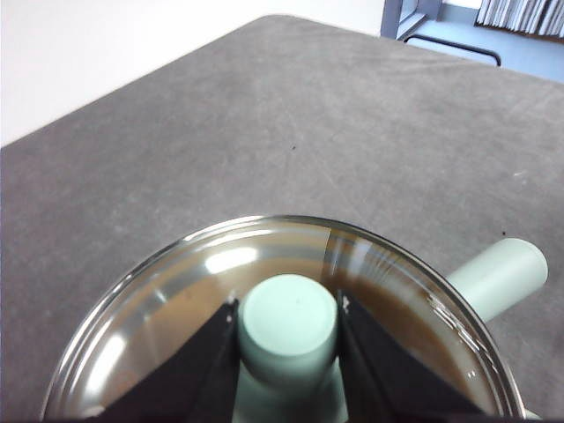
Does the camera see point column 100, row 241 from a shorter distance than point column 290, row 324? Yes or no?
No.
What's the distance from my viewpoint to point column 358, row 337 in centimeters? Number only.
9.3
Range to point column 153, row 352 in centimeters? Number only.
16.7
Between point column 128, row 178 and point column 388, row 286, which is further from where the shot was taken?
point column 128, row 178
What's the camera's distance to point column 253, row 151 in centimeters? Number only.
48.5
